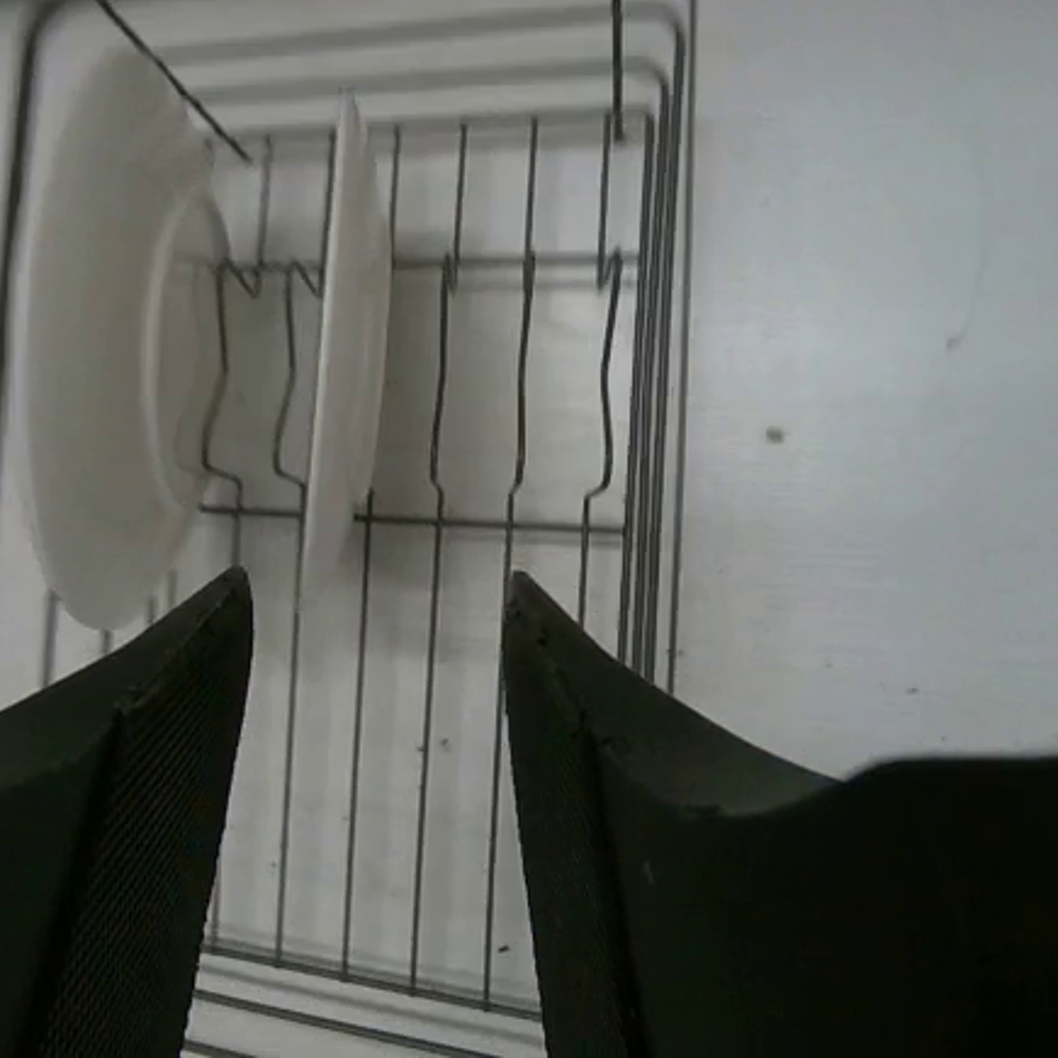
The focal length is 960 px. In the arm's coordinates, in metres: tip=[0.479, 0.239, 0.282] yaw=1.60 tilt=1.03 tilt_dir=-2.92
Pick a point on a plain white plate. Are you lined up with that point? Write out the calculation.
Plain white plate: pixel (115, 339)
Where the gripper would land if it went straight down: (593, 595)
Error right in the picture ≈ -0.123 m
Error up in the picture ≈ 0.077 m
Picture right, in the arm's axes = (cos(yaw), sin(yaw)) = (cos(1.60), sin(1.60)) = (-0.029, 1.000)
Picture up, in the arm's axes = (-sin(yaw), cos(yaw)) = (-1.000, -0.029)
Move = error right × picture right + error up × picture up = -0.123 × (-0.029, 1.000) + 0.077 × (-1.000, -0.029) = (-0.073, -0.125) m
Goal = tip + move = (0.479, 0.239) + (-0.073, -0.125) = (0.406, 0.114) m
Length of the move = √((-0.073)² + (-0.125)²) = 0.145 m
Lined up (within 0.02 m)? 0.145 ≥ 0.02, so no
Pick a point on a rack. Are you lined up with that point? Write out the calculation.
Rack: pixel (526, 122)
Where the gripper would land if it went straight down: (593, 595)
Error right in the picture ≈ -0.025 m
Error up in the picture ≈ 0.206 m
Picture right, in the arm's axes = (cos(yaw), sin(yaw)) = (cos(1.60), sin(1.60)) = (-0.029, 1.000)
Picture up, in the arm's axes = (-sin(yaw), cos(yaw)) = (-1.000, -0.029)
Move = error right × picture right + error up × picture up = -0.025 × (-0.029, 1.000) + 0.206 × (-1.000, -0.029) = (-0.205, -0.031) m
Goal = tip + move = (0.479, 0.239) + (-0.205, -0.031) = (0.274, 0.208) m
Length of the move = √((-0.205)² + (-0.031)²) = 0.207 m
Lined up (within 0.02 m)? 0.207 ≥ 0.02, so no
